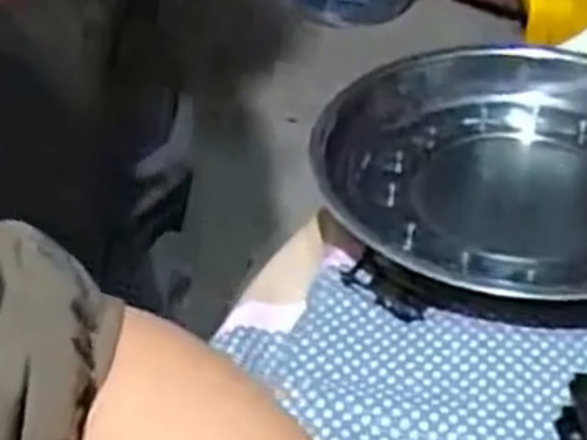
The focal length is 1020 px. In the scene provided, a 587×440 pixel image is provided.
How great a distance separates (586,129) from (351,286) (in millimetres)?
165

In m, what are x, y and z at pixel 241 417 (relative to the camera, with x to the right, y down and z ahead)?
(-0.015, 0.058, 0.298)

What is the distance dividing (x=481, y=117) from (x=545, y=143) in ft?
0.119

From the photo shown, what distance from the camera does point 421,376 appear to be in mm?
403

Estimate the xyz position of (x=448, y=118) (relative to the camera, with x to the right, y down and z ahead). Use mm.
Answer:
(81, -53, 528)

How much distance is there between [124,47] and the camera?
1.424 metres

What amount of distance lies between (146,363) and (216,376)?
0.88 inches

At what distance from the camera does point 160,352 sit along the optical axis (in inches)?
12.63

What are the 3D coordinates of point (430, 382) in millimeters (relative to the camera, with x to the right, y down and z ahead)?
(55, 65, 400)

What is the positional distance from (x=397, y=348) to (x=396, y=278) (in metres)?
0.033

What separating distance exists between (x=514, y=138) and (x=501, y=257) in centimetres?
10.1

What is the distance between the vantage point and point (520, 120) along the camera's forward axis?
1.700ft

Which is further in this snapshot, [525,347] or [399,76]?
[399,76]

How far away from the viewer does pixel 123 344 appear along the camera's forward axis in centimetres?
32.1

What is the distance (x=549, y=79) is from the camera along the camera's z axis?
1.687ft

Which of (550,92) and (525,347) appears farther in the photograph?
(550,92)

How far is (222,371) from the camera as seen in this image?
315 millimetres

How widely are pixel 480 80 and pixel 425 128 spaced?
3.9 cm

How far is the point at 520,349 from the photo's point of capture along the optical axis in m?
0.389

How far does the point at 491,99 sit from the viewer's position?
52.3cm
